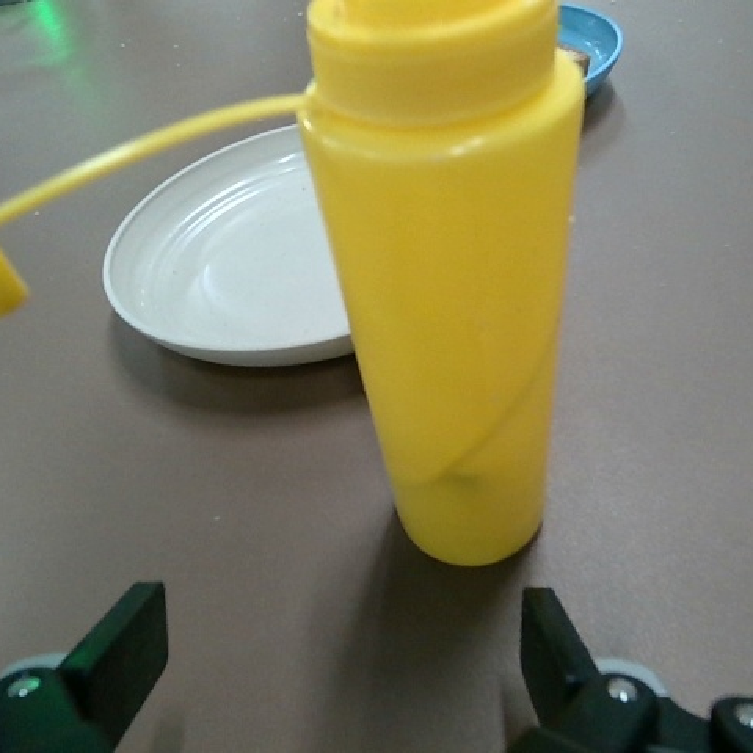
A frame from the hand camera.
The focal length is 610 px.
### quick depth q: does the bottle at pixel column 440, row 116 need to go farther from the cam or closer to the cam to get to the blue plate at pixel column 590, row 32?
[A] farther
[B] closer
[A] farther

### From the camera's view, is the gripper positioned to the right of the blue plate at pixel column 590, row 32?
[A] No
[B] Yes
[A] No

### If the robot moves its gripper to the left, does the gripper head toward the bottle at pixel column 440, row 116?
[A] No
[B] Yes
[A] No

